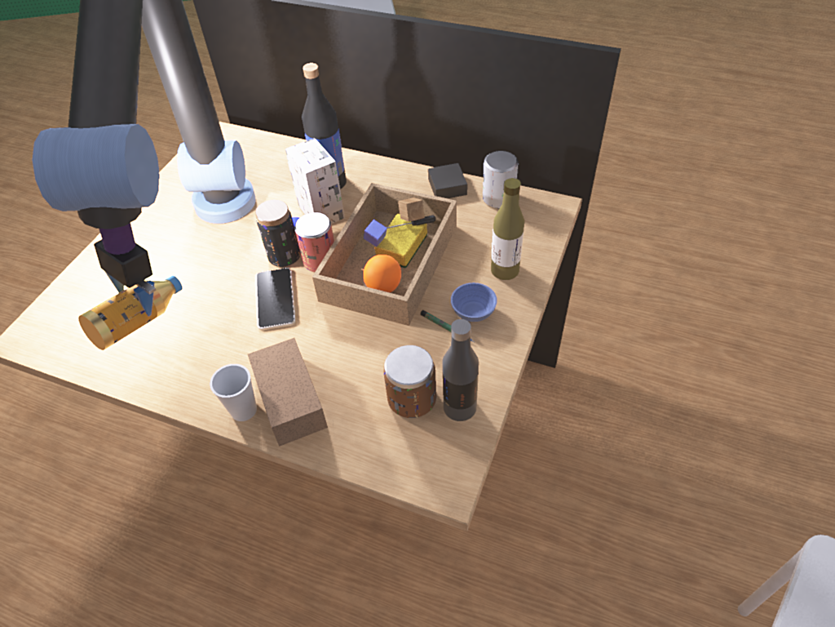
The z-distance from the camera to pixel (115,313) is 102 cm.
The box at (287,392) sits 115 cm from the camera.
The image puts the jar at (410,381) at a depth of 111 cm.
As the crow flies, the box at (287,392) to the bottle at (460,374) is 31 cm.
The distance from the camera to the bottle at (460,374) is 107 cm.
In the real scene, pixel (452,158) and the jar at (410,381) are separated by 79 cm, point to point.
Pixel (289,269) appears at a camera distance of 142 cm.
